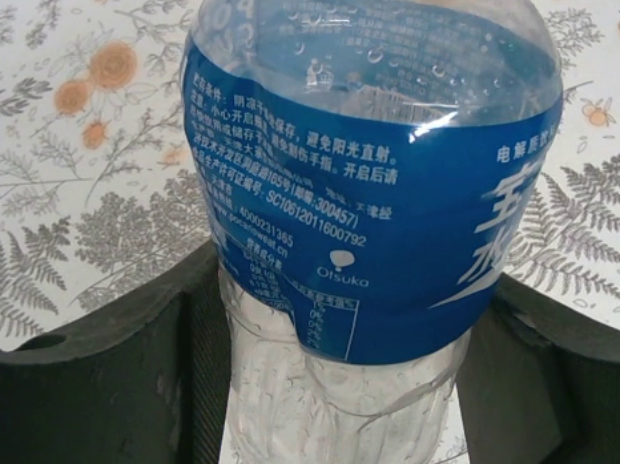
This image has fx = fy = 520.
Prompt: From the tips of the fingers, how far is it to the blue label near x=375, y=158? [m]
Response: 0.087

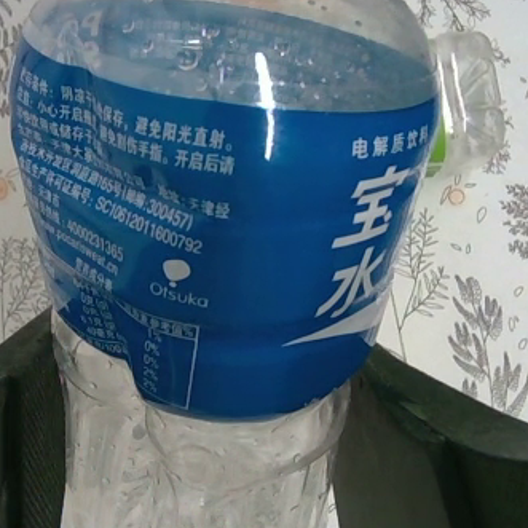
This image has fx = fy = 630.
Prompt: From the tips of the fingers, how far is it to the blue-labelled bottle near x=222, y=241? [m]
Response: 0.080

